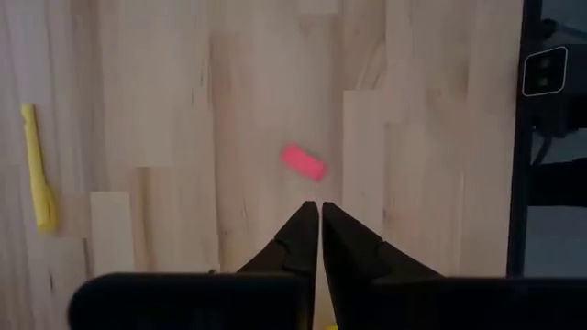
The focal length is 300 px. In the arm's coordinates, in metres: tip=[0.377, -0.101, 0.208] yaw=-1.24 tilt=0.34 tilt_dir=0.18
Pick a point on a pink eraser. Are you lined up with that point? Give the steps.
Pink eraser: at (310, 166)
Where the gripper would land: (295, 181)
Gap right in the image ~ 0.016 m
Gap up in the image ~ 0.017 m
Image right, in the arm's axes = (cos(yaw), sin(yaw)) = (cos(-1.24), sin(-1.24)) = (0.325, -0.946)
Image up, in the arm's axes = (-sin(yaw), cos(yaw)) = (0.946, 0.325)
Move = gap right * image right + gap up * image up = 0.016 * (0.325, -0.946) + 0.017 * (0.946, 0.325) = (0.021, -0.010) m
Goal = tip + move = (0.377, -0.101) + (0.021, -0.010) = (0.398, -0.111) m
Length of the move = sqrt(0.021**2 + (-0.010)**2) = 0.023 m
Lined up (within 0.02 m)? 0.023 >= 0.02, so no
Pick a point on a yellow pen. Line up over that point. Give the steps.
Yellow pen: at (43, 201)
Where the gripper would land: (295, 181)
Gap right in the image ~ -0.264 m
Gap up in the image ~ -0.018 m
Image right, in the arm's axes = (cos(yaw), sin(yaw)) = (cos(-1.24), sin(-1.24)) = (0.325, -0.946)
Image up, in the arm's axes = (-sin(yaw), cos(yaw)) = (0.946, 0.325)
Move = gap right * image right + gap up * image up = -0.264 * (0.325, -0.946) + (-0.018) * (0.946, 0.325) = (-0.103, 0.244) m
Goal = tip + move = (0.377, -0.101) + (-0.103, 0.244) = (0.274, 0.143) m
Length of the move = sqrt((-0.103)**2 + 0.244**2) = 0.265 m
Lined up already (within 0.02 m)? 0.265 >= 0.02, so no
